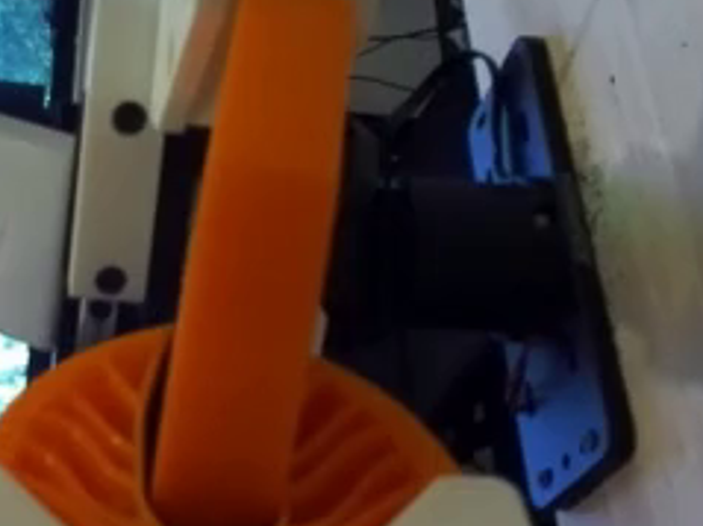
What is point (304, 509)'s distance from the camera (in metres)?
0.163

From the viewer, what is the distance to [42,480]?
0.515 feet

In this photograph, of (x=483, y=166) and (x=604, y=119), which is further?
(x=483, y=166)

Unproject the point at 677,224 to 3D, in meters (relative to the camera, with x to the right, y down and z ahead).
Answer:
(0.106, -0.012, 0.377)

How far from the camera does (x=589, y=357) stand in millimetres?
409

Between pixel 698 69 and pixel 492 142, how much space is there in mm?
140

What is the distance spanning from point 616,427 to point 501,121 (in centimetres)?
16.6

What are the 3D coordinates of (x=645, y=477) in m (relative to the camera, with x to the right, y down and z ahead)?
(0.099, 0.074, 0.386)

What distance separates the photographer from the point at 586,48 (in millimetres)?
453

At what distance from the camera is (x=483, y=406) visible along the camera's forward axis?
1.748m

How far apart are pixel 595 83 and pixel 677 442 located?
149mm

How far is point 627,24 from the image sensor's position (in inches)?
16.61

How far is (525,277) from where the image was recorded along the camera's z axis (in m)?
0.431

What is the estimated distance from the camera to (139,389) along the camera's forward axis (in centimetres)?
16.7

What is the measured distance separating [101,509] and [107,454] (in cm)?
1.0

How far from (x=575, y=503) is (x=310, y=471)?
285 mm

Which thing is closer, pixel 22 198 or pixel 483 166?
pixel 22 198

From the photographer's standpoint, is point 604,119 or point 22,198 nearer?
point 22,198

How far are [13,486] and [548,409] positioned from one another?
31.2cm

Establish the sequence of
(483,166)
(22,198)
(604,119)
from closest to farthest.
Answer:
1. (22,198)
2. (604,119)
3. (483,166)

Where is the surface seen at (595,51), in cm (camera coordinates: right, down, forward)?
(9.4, -8.3, 44.4)

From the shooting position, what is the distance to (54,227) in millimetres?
270

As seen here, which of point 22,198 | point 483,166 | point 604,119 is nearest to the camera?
point 22,198
